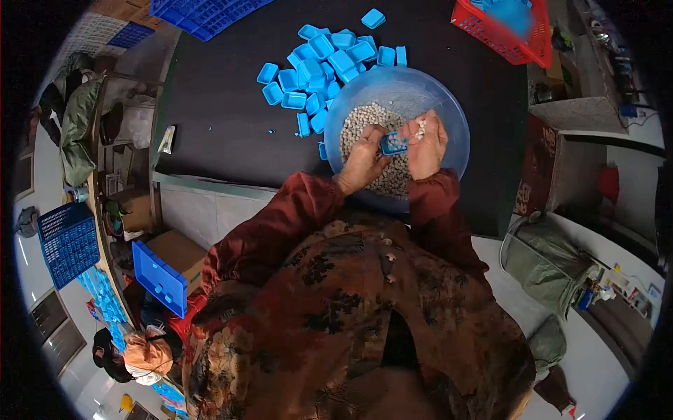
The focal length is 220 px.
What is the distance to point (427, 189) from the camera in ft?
0.996

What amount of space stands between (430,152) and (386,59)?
300 mm

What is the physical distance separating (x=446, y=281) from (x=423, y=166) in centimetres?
17.6

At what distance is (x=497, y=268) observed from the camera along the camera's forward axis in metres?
1.282

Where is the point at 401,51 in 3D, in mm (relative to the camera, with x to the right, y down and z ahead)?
(134, -389, 386)

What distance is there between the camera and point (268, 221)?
0.994ft

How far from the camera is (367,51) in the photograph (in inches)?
14.68

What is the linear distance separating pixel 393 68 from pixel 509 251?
1.520 meters

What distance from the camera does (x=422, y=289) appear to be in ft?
0.664

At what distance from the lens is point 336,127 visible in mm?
421

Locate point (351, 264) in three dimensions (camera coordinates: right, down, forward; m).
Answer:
(0.007, 0.048, 0.211)

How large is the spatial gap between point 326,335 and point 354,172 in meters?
0.255

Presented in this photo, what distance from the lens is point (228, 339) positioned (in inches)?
4.56

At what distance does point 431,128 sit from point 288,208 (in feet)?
0.821

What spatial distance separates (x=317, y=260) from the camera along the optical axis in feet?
0.696

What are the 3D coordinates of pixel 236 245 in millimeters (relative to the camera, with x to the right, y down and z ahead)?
(-147, 40, 264)

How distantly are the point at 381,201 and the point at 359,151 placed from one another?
0.504ft

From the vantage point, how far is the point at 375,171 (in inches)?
13.94
